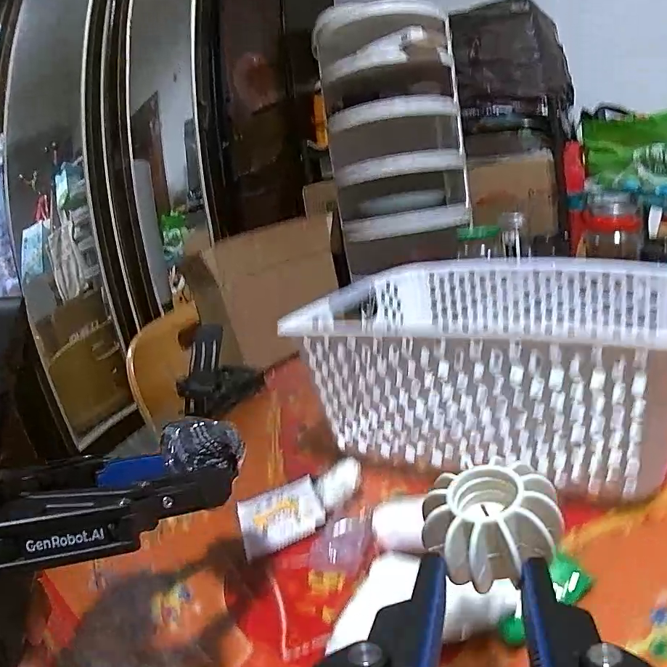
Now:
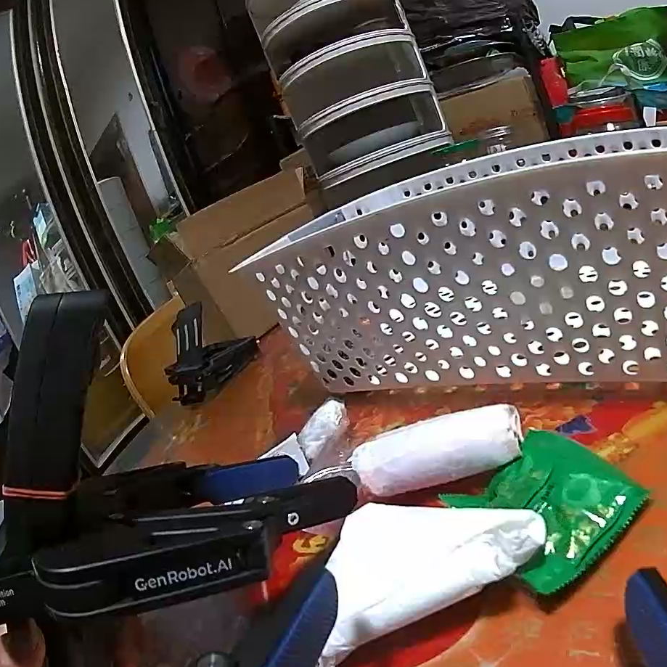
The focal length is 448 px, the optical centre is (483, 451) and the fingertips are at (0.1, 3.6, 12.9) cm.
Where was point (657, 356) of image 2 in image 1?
[616, 477]
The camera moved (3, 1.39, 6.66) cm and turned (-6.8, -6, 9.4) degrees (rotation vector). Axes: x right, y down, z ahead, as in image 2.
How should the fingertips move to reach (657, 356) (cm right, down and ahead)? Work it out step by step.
Same point in image 1: (616, 477)
Lens distortion: too large to triangulate
Depth ≈ 21.0 cm
Right of the camera ≈ 8.8 cm
Down from the camera ≈ -4.8 cm
Offset = (right, down, depth) - fingertips = (8.8, -4.8, 21.0) - (0.1, 3.6, 12.9) = (8.7, -8.4, 8.1) cm
Between the fingers? no
